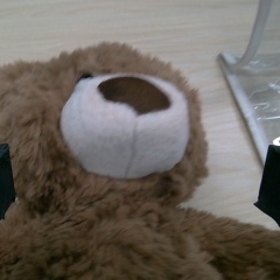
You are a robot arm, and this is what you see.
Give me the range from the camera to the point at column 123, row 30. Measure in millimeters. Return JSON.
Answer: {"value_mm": 320}
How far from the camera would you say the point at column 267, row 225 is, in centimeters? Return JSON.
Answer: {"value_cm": 21.7}
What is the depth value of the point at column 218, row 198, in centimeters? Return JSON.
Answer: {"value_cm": 22.3}
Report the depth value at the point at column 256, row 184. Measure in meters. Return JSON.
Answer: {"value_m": 0.234}
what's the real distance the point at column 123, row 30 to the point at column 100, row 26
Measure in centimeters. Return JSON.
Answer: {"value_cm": 3.0}
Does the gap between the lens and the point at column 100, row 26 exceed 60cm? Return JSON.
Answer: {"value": false}
